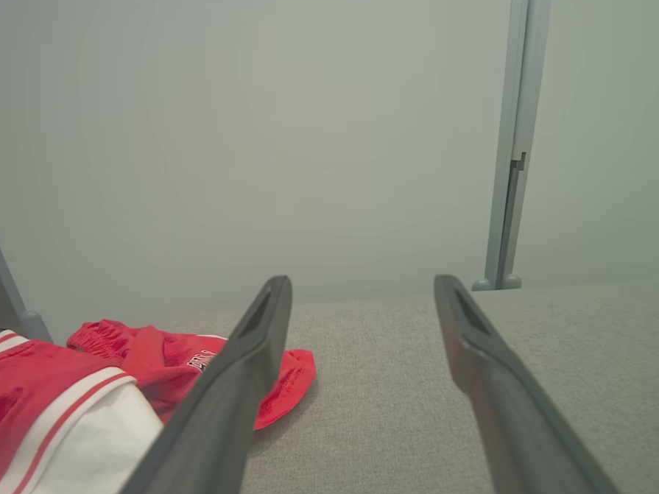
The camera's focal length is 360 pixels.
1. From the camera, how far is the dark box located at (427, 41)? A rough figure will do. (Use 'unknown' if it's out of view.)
unknown
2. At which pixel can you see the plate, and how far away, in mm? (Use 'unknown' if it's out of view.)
unknown
